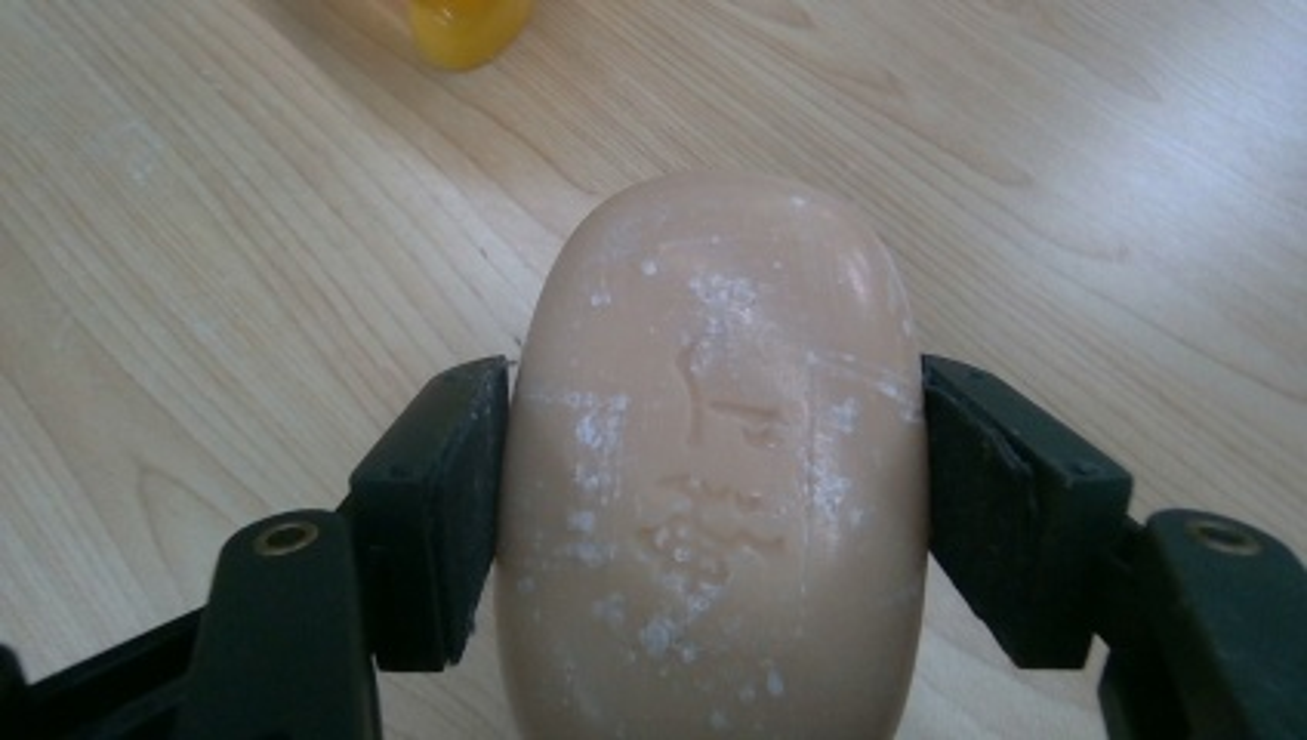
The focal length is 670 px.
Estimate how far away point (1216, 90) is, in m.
0.21
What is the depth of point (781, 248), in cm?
8.4
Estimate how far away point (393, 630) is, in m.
0.07
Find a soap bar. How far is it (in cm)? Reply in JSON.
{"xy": [710, 575], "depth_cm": 7.1}
